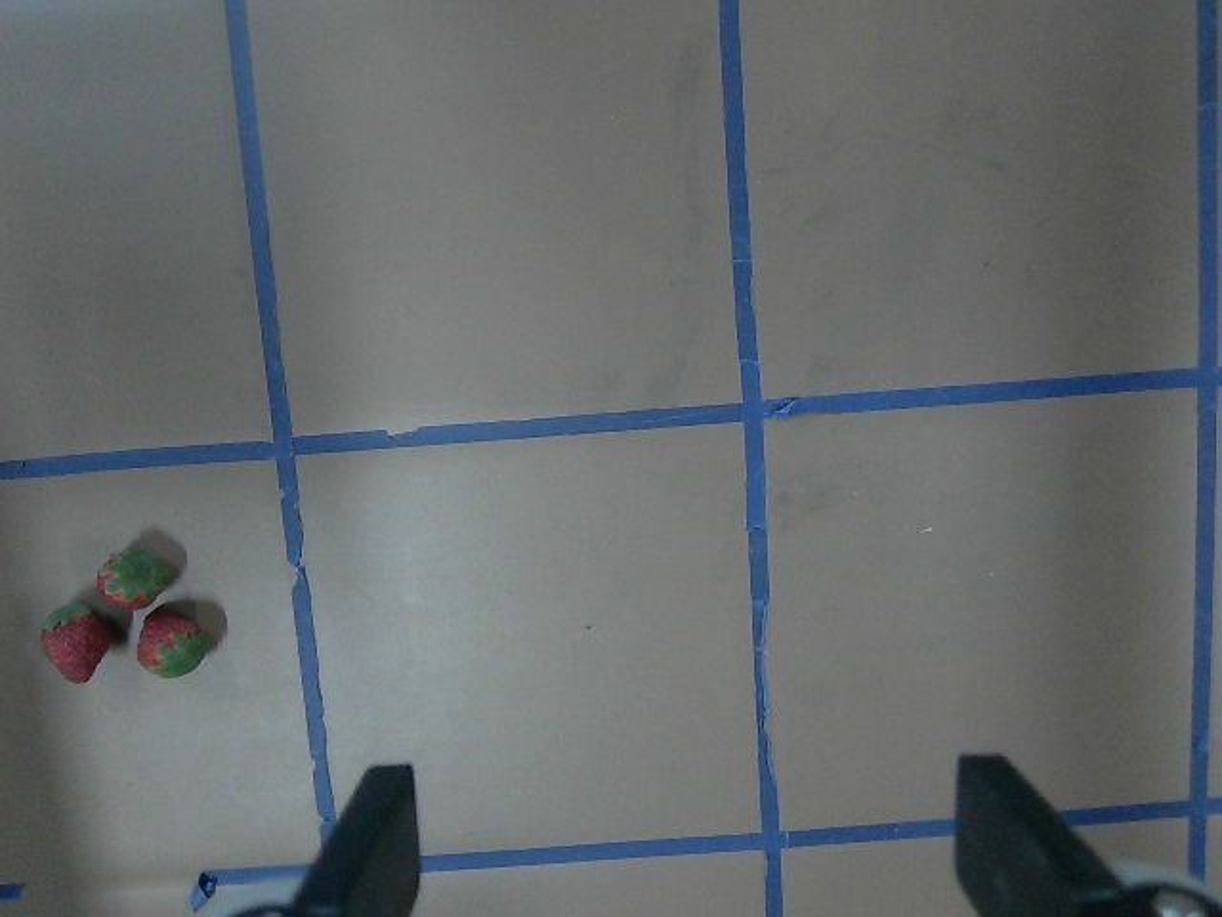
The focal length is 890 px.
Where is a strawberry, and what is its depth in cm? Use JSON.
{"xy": [79, 635], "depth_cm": 44.8}
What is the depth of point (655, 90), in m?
0.44
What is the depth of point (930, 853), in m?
0.49
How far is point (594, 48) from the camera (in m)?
0.44
